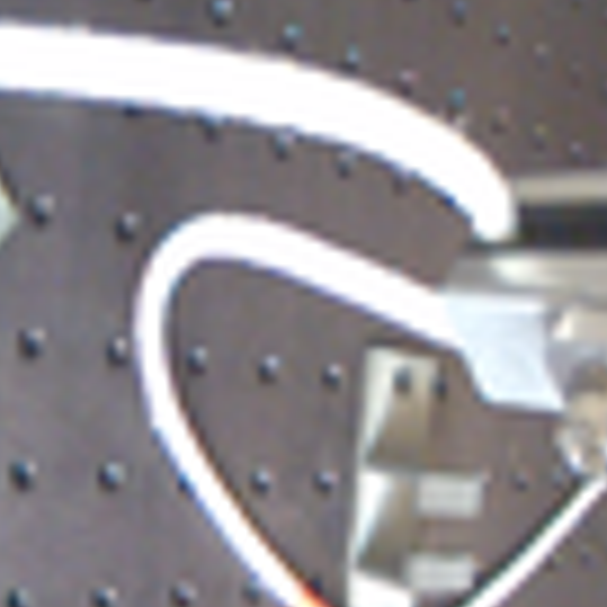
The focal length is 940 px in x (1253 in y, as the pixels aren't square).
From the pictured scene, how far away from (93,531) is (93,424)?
0.02m

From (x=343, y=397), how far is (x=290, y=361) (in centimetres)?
2.4

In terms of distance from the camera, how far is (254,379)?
27.3cm

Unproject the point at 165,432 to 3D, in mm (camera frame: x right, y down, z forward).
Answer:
(-37, 26, 248)

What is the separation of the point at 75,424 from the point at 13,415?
17 millimetres

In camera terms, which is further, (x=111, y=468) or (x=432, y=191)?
(x=432, y=191)

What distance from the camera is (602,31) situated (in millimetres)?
388

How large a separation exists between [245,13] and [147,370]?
0.09m

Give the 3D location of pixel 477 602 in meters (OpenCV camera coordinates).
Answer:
(0.064, 0.082, 0.332)

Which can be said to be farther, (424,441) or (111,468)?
(424,441)

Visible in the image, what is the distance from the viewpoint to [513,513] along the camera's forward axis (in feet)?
1.15

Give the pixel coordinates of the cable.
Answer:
(174,75)

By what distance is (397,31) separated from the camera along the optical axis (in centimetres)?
30.8

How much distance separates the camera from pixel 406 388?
0.31m

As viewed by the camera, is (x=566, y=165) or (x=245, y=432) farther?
(x=566, y=165)

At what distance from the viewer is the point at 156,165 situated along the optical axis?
0.821 feet

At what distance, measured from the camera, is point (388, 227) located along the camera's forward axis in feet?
1.00

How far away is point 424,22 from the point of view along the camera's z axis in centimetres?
31.6
